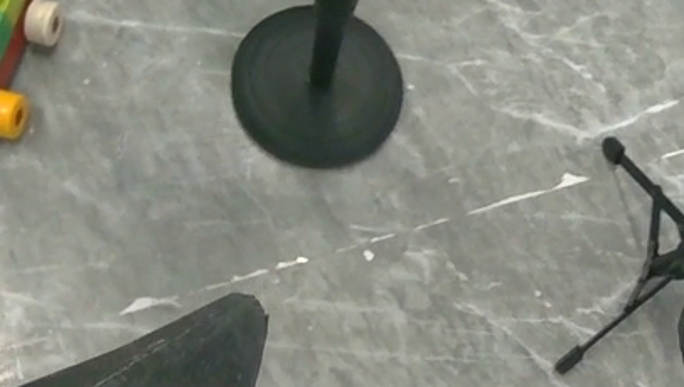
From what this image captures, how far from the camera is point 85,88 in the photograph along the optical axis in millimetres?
507

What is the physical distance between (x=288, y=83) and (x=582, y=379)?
28.4 cm

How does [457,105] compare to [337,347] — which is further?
[457,105]

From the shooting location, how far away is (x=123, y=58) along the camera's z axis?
20.30 inches

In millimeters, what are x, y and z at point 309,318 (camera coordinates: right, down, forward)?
(-19, 80, 480)

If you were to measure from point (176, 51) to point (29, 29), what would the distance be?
83mm

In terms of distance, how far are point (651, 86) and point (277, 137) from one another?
300mm

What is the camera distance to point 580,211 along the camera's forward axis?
0.522 meters

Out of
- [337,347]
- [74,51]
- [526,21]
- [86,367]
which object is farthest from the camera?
[526,21]

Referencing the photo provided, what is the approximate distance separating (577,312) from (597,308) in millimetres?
16

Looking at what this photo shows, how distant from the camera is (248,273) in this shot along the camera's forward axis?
48.3cm

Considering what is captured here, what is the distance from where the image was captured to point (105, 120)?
50.2 cm

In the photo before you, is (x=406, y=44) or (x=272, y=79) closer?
(x=272, y=79)

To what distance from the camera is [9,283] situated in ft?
1.536

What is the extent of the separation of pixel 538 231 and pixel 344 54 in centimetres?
18.4

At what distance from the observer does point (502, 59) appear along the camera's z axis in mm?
550

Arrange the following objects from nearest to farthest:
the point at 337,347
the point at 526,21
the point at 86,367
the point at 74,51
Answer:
1. the point at 86,367
2. the point at 337,347
3. the point at 74,51
4. the point at 526,21

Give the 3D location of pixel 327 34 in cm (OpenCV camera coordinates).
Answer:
(-0.6, -8.9, 42.4)

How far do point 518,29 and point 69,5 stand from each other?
0.310 meters

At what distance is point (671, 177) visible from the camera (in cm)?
53.9

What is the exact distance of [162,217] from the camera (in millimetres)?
488

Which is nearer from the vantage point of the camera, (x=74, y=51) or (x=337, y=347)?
(x=337, y=347)

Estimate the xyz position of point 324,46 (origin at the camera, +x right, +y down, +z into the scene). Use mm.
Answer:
(-8, -85, 439)
